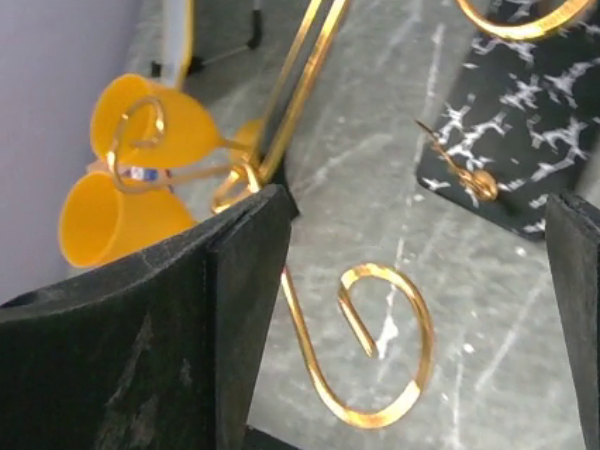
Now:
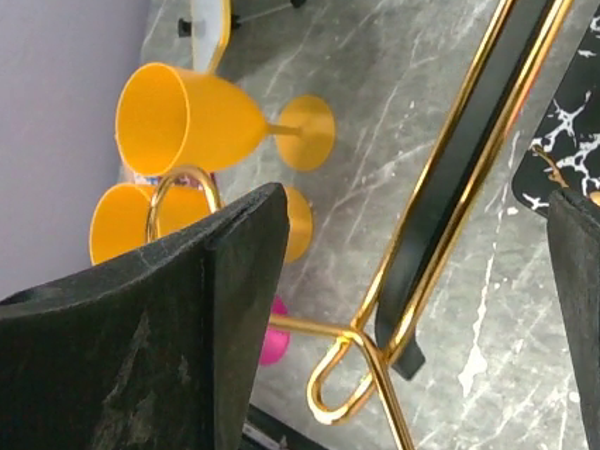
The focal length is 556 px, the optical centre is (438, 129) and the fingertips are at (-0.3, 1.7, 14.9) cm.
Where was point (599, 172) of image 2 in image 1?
[480, 155]
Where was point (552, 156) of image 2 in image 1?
[444, 146]
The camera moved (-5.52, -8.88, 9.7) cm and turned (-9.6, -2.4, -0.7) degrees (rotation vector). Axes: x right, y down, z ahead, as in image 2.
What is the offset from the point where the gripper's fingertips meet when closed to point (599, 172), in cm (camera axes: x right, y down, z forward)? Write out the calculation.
Match in image 1: (480, 155)
Lens distortion: small
With the camera's turn undone = (480, 155) rotated by (9.6, 2.4, 0.7) degrees = (504, 62)
Shift in y = 62 − 172 = -110 px
Pixels from centre = 62 − 129 = -67 px
Depth = (focal length × move down − pixels from centre × move ahead) / shift = (556 × (-8.88) − (-67) × 9.7) / (-110) = (-4937.28 − (-649.9)) / (-110) = -4287.38 / (-110) = 39.0 cm
Right of the camera = (x − centre x) × depth / focal length = (599 − 438) × 39.0 / 556 = 11.3 cm
Down from the camera = (y − centre y) × depth / focal length = (172 − 129) × 39.0 / 556 = 3.0 cm
From the fingertips = (right, down, depth) − fingertips = (11.3, 3.0, 39.0) − (-0.3, 1.7, 14.9) = (11.6, 1.3, 24.1) cm
Between the fingers? no
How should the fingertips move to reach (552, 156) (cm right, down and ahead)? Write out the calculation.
Match in image 1: (444, 146)
Lens distortion: small
With the camera's turn undone = (444, 146) rotated by (9.6, 2.4, 0.7) degrees = (468, 53)
Shift in y = 53 − 156 = -103 px
Pixels from centre = 53 − 129 = -76 px
Depth = (focal length × move down − pixels from centre × move ahead) / shift = (556 × (-8.88) − (-76) × 9.7) / (-103) = (-4937.28 − (-737.2)) / (-103) = -4200.08 / (-103) = 40.8 cm
Right of the camera = (x − centre x) × depth / focal length = (552 − 438) × 40.8 / 556 = 8.4 cm
Down from the camera = (y − centre y) × depth / focal length = (156 − 129) × 40.8 / 556 = 2.0 cm
From the fingertips = (right, down, depth) − fingertips = (8.4, 2.0, 40.8) − (-0.3, 1.7, 14.9) = (8.7, 0.3, 25.9) cm
Between the fingers? no
